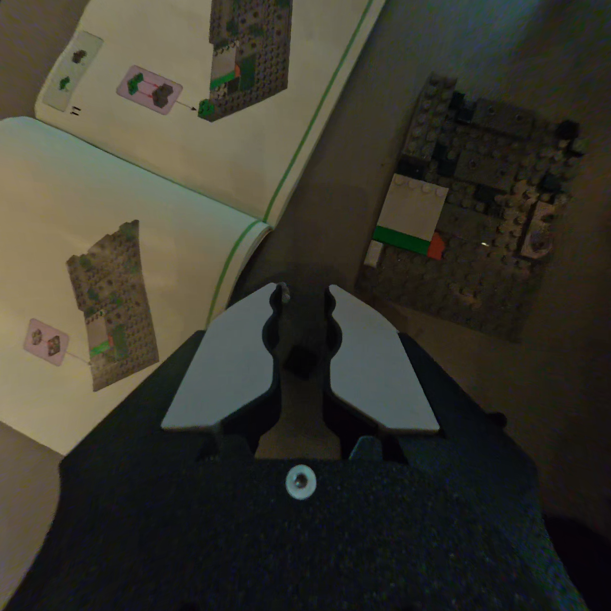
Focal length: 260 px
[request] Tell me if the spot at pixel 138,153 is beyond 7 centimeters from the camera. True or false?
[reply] True.
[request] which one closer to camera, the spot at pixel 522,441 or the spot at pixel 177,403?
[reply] The spot at pixel 177,403.
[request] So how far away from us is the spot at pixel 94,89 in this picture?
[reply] 16.7 centimeters.
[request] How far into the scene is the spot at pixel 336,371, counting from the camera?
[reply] 7.8 centimeters.
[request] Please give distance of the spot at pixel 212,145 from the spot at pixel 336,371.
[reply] 16.3 centimeters.
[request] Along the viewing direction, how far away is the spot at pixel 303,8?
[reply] 16.1 centimeters.
